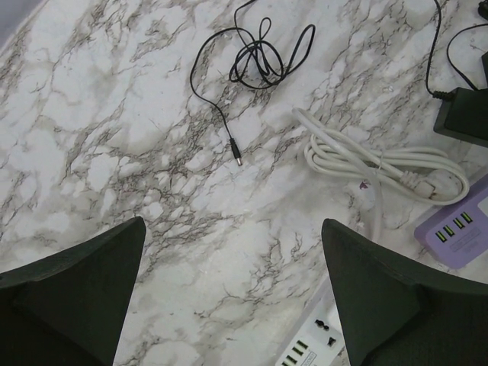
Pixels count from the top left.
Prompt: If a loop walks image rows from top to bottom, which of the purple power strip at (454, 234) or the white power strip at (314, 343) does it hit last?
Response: The white power strip

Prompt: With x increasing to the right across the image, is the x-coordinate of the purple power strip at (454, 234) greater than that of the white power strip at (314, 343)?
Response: Yes

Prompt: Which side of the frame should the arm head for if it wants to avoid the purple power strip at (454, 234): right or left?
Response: Left

